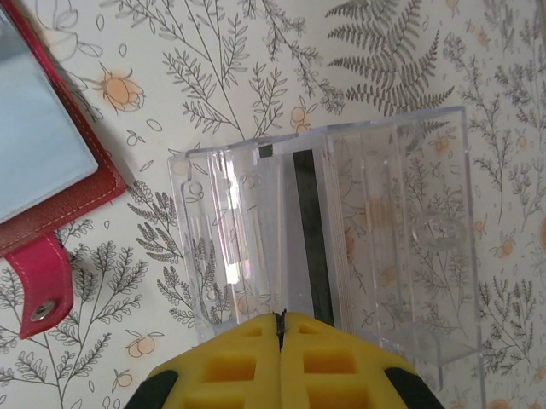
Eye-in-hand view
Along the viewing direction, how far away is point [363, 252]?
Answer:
Roughly 0.227 m from the viewpoint.
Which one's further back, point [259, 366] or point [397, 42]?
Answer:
It's point [397, 42].
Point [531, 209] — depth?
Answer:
Approximately 0.300 m.
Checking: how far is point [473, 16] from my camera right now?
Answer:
Maybe 0.260 m.
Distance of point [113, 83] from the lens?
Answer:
It's about 0.167 m away.
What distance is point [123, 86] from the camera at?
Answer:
It's about 0.169 m away.
